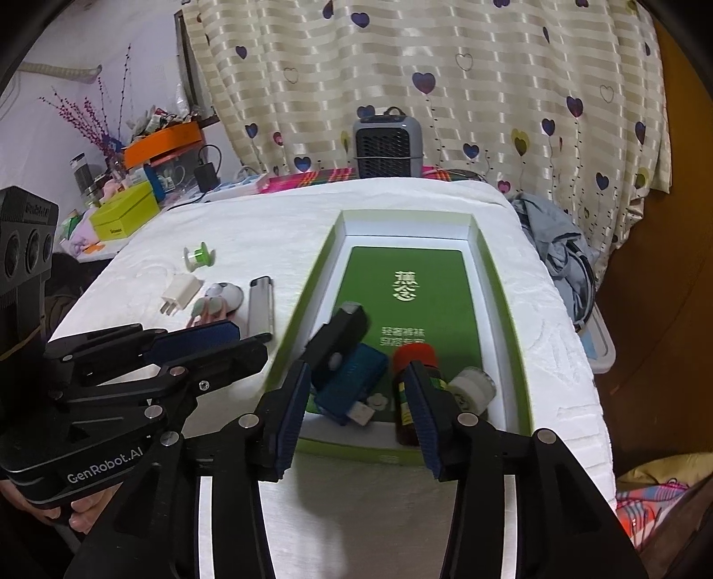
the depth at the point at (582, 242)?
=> 409 millimeters
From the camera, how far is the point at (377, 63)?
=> 482 millimeters
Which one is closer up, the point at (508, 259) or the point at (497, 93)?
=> the point at (508, 259)
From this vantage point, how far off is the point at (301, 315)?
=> 195 millimeters
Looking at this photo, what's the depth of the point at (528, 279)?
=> 232 millimeters
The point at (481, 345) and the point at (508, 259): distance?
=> 127 millimeters
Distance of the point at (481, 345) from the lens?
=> 185 millimeters
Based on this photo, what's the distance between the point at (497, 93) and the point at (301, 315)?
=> 726 millimeters
